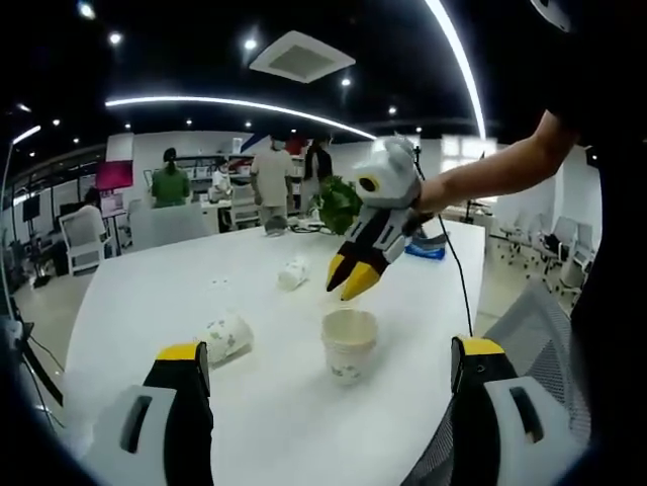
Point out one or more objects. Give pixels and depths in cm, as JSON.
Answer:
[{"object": "white table", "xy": [152, 294], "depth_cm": 43.2}, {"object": "plant", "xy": [338, 201], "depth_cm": 82.7}, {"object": "upright paper cup", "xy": [351, 345], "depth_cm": 22.5}, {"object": "patterned cup", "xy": [225, 336], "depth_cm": 27.9}]

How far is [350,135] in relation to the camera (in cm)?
569.1

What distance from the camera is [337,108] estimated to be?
4190mm

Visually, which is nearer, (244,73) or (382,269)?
(382,269)

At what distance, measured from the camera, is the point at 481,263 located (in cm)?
72.2

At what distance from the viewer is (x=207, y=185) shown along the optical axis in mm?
4655

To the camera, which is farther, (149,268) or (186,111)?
(186,111)

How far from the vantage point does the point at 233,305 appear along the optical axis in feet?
1.472

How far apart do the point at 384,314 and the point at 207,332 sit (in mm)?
351

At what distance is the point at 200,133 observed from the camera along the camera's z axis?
14.005 feet

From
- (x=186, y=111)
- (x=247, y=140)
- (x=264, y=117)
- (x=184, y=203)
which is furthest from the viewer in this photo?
(x=247, y=140)

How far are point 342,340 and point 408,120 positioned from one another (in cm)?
549.2

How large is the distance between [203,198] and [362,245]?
17.868 feet

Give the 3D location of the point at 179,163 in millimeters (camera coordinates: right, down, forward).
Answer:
(-3544, -1887, 3911)

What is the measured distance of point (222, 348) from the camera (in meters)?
0.269

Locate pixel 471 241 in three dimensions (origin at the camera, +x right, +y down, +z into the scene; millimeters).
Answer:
(853, -10, 1070)

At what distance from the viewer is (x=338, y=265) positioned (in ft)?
0.869

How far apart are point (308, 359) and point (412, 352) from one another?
0.588 ft
